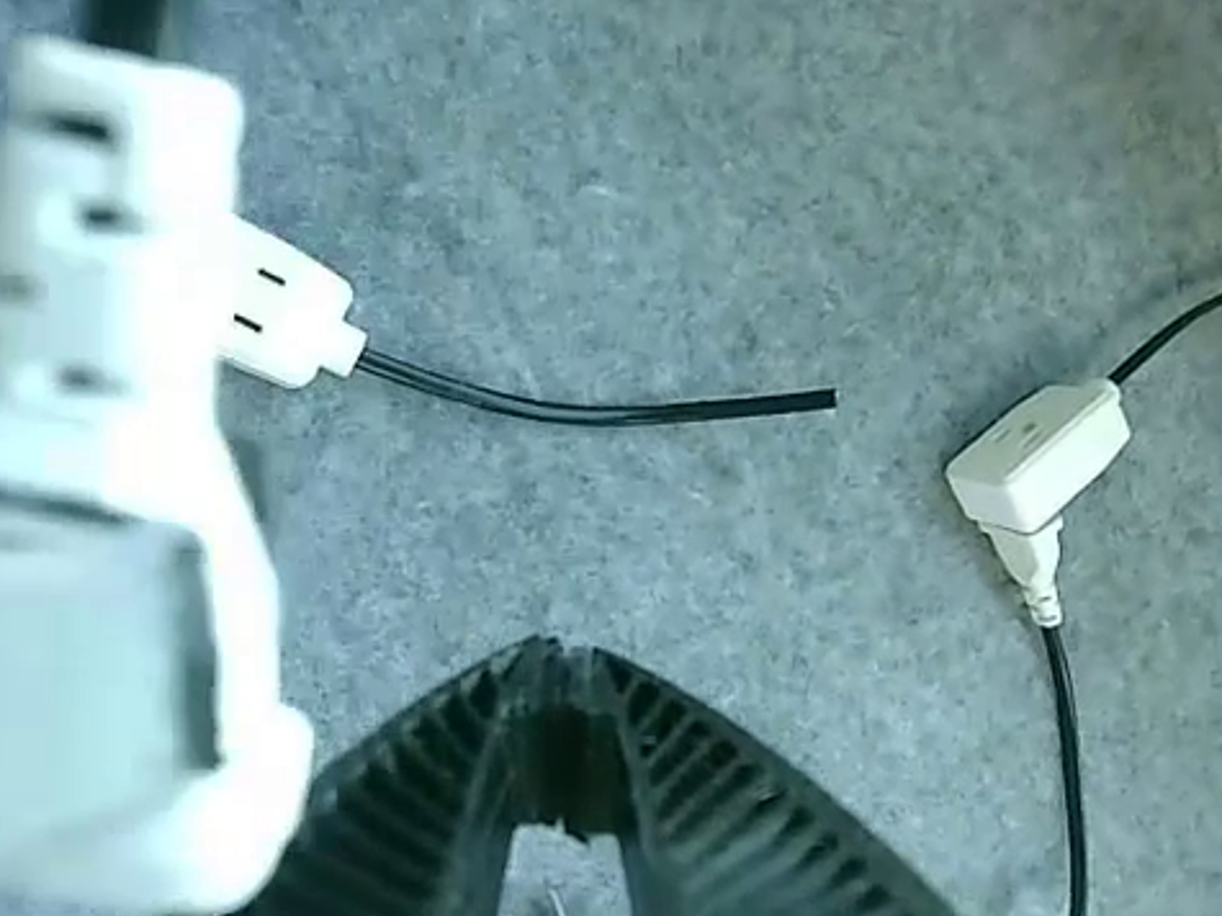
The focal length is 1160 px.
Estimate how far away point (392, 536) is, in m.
0.29
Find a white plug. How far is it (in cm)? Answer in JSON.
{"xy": [291, 330], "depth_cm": 26.6}
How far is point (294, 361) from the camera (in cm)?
26.7
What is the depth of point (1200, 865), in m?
0.40
